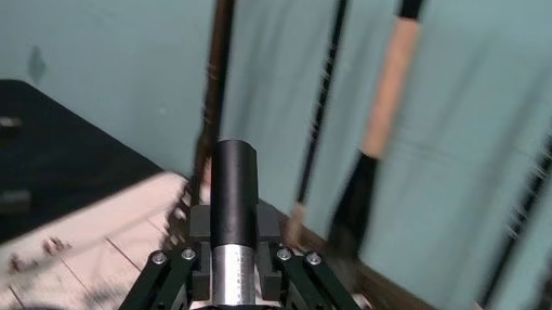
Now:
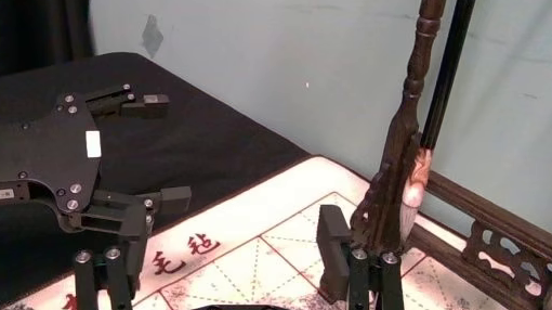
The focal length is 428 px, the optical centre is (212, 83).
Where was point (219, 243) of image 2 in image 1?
[70, 245]
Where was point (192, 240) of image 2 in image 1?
[45, 243]
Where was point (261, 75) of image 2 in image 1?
[127, 102]
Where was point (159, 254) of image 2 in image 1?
[13, 255]
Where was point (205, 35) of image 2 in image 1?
[81, 66]
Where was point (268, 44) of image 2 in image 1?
[133, 76]
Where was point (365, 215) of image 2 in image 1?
[183, 215]
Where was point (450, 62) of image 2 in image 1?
[220, 97]
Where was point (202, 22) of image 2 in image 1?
[80, 54]
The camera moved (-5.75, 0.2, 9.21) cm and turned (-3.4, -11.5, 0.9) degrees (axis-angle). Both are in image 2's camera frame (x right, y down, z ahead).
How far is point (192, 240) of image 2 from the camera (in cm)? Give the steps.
In image 1: (45, 243)
Lens distortion: small
With the camera's turn undone = (45, 243) rotated by (3.4, 11.5, -0.9) degrees = (142, 209)
Disparity in x = 142 - 192 = -50 px
Pixels from centre = 142 - 212 = -70 px
Depth = (focal length × move right - pixels from centre × move ahead) / disparity = (428 × (-5.75) - (-70) × 9.21) / (-50) = (-2461 - (-644.7)) / (-50) = -1816.3 / (-50) = 36.3 cm
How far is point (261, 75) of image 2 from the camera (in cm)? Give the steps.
In image 1: (127, 102)
Lens distortion: small
With the camera's turn undone = (127, 102) rotated by (3.4, 11.5, -0.9) degrees = (214, 77)
Disparity in x = 214 - 261 = -47 px
Pixels from centre = 214 - 212 = 2 px
Depth = (focal length × move right - pixels from centre × move ahead) / disparity = (428 × (-5.75) - 2 × 9.21) / (-47) = (-2461 - 18.42) / (-47) = -2479.42 / (-47) = 52.8 cm
